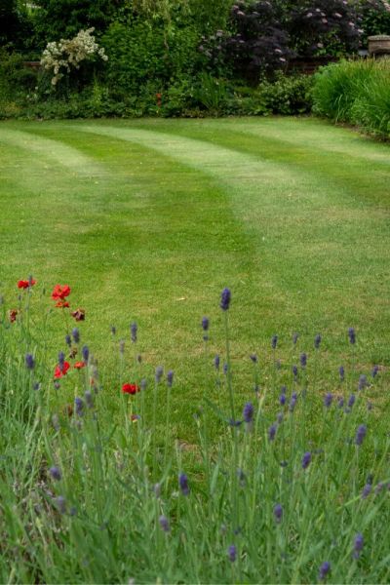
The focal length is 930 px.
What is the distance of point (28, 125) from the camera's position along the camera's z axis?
1838cm

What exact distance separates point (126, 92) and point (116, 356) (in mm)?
15712

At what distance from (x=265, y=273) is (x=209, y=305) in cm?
92

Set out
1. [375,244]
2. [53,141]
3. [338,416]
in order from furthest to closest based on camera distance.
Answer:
1. [53,141]
2. [375,244]
3. [338,416]

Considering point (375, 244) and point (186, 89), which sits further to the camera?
point (186, 89)

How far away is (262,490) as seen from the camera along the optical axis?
101 inches

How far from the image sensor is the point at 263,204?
9.72 metres

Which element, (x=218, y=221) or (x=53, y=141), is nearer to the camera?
(x=218, y=221)

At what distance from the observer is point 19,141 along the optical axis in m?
15.2

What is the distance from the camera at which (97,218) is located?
920 cm

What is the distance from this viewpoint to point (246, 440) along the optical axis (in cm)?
241

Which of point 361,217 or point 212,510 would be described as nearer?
point 212,510

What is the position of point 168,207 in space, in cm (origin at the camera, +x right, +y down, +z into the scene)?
(-28, -89, 970)

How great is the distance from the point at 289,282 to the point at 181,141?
840 cm

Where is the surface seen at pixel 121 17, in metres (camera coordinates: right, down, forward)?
(-1.70, -6.37, 21.48)

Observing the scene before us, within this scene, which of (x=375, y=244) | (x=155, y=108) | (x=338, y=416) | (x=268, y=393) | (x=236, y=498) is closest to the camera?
(x=236, y=498)

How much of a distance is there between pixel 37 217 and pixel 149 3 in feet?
39.3

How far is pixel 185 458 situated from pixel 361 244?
4353 millimetres

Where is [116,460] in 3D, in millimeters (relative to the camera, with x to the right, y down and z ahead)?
(-253, 543, 2998)

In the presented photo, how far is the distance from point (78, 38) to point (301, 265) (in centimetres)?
1434

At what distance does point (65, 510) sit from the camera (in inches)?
69.5

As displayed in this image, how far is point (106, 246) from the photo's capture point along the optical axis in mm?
8055

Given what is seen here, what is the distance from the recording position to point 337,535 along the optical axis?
7.72ft
